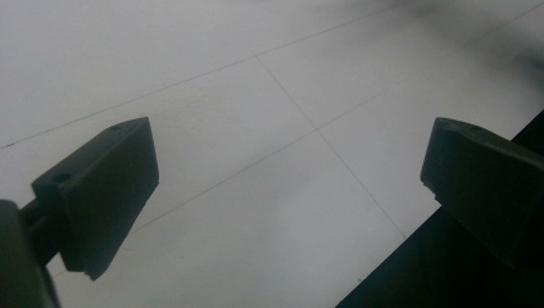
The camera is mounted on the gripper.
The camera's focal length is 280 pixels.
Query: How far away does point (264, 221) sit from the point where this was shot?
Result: 19.1 cm, roughly.
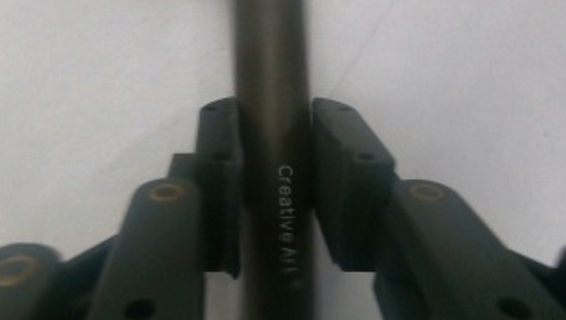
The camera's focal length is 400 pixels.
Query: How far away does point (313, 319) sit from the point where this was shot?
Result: 9.3 cm, roughly.
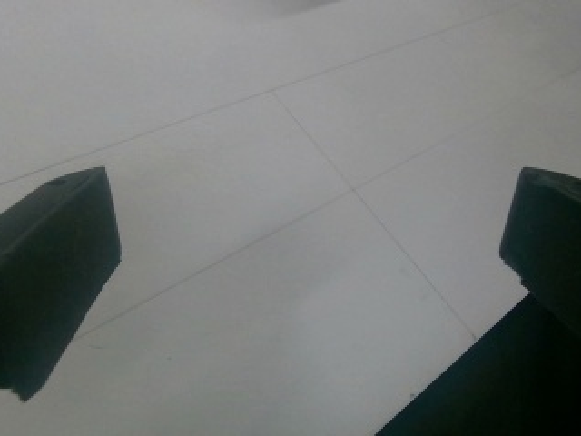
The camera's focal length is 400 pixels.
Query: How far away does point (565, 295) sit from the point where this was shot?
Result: 8.0 cm, roughly.
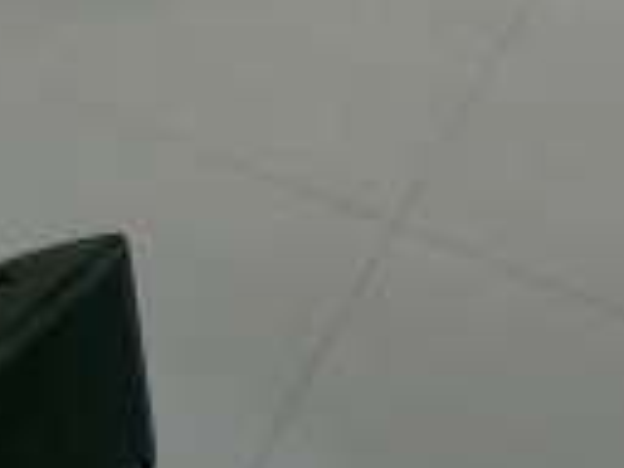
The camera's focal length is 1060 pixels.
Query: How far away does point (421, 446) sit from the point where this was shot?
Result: 19.9 cm, roughly.
